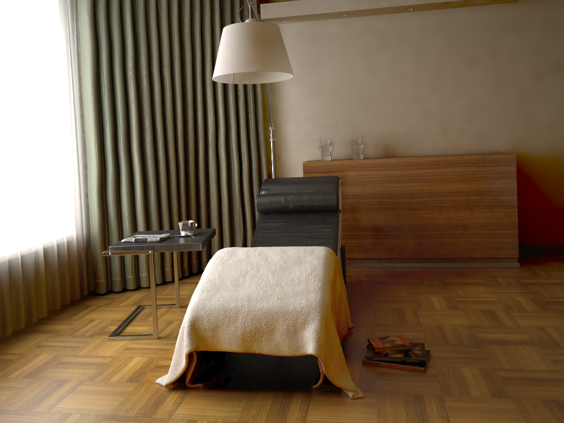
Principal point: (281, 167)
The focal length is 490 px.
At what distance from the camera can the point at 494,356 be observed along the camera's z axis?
227cm

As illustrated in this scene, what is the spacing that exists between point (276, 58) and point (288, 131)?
6.62 feet

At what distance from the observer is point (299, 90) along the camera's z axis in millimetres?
4488

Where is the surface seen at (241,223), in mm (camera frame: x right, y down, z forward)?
(-349, 484, 4196)

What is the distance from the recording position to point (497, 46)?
418 centimetres

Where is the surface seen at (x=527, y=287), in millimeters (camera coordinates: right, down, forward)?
(1663, 814, 3297)

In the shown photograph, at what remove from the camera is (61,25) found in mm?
3375

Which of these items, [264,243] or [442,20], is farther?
[442,20]

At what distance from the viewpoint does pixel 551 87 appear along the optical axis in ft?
13.5

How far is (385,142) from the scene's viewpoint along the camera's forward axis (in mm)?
4373

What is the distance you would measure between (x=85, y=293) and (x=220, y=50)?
2055 millimetres

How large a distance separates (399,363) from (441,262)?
6.23 ft

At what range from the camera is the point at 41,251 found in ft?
9.88

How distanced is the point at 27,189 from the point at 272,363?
1780mm

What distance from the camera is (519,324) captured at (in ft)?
8.71

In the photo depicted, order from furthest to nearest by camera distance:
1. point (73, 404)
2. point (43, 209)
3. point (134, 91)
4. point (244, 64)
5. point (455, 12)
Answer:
point (455, 12) → point (134, 91) → point (43, 209) → point (244, 64) → point (73, 404)

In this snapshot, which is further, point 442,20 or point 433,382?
point 442,20

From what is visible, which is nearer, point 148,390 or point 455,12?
point 148,390

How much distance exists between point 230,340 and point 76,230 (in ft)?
6.32

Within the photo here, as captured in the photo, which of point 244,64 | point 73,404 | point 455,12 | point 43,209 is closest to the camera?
point 73,404

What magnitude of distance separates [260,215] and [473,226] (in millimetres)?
1729

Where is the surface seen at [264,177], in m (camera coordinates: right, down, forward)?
(-0.16, 0.09, 4.33)

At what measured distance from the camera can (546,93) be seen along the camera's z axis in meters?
4.13
